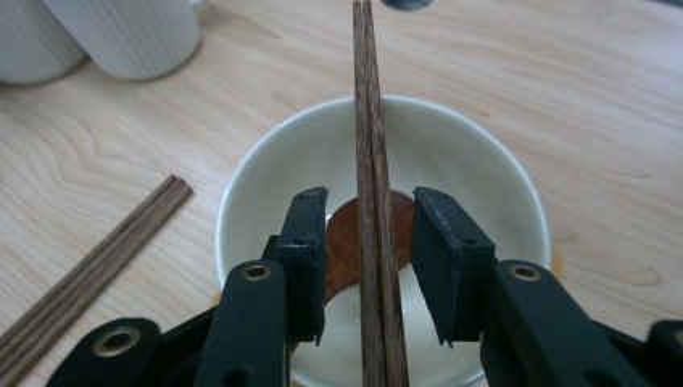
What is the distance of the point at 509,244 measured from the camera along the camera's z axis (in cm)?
13.9

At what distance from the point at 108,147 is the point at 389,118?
0.658ft

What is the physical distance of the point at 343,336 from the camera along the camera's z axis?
0.562 ft

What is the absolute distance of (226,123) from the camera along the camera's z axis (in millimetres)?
247

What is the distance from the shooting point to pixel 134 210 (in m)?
0.212

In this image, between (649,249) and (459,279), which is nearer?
(459,279)

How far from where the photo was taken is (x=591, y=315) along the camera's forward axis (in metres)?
0.172

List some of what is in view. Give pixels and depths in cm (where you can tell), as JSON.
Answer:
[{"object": "spoon", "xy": [342, 242], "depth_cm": 14.9}, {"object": "bowl", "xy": [484, 176], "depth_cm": 15.1}, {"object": "chopsticks", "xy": [369, 121]}]

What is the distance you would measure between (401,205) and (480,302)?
10.7cm

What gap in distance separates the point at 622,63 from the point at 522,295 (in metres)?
0.282

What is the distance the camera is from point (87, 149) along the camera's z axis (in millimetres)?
243

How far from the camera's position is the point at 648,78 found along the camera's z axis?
0.805ft

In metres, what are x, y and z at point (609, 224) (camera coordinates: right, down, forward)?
(0.151, 0.018, 0.194)

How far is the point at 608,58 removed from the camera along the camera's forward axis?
0.257 m

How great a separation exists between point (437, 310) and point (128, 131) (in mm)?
251

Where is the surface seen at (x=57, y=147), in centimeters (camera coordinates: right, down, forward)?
(-20.0, -3.2, 24.5)

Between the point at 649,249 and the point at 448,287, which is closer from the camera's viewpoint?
the point at 448,287

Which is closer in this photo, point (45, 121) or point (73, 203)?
point (73, 203)
